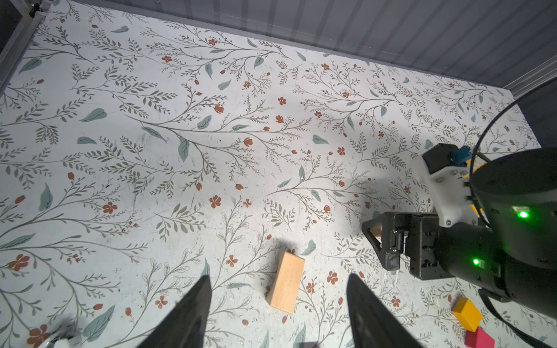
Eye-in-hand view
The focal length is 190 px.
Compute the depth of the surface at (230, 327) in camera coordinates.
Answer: 23.6 cm
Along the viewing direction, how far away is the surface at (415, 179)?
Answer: 38.2 cm
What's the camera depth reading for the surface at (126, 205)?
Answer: 25.5 cm
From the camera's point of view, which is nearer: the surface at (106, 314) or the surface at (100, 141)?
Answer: the surface at (106, 314)
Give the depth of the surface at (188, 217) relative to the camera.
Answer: 26.6 cm
